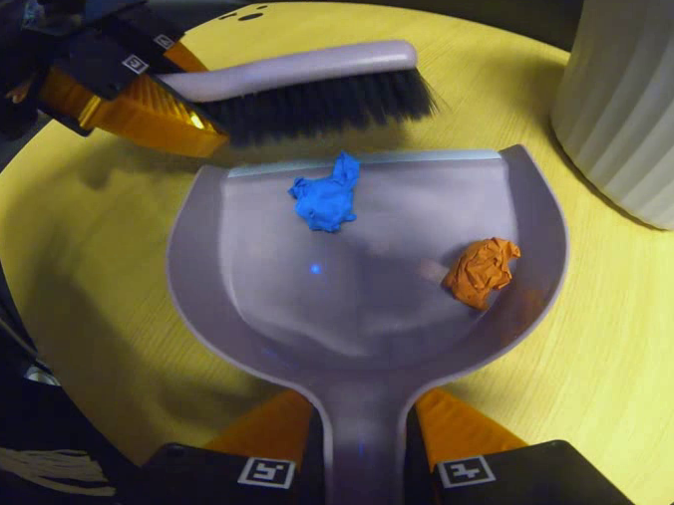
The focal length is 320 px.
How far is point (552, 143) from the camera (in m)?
0.209
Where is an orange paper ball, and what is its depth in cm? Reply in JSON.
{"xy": [482, 271], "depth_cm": 15.0}
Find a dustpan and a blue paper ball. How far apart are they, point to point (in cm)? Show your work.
Dustpan: at (278, 273), depth ≈ 17.3 cm
Blue paper ball: at (325, 196), depth ≈ 18.0 cm
Difference across the image ≈ 5.6 cm
Depth difference = 18.0 - 17.3 = 0.7 cm
Straight-line distance = sqrt(difference across the image^2 + depth difference^2) = sqrt(5.6^2 + 0.7^2) = 5.6 cm
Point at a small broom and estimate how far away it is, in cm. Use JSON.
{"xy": [306, 87], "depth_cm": 13.7}
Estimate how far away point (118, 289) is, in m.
0.170
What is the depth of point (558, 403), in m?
0.114
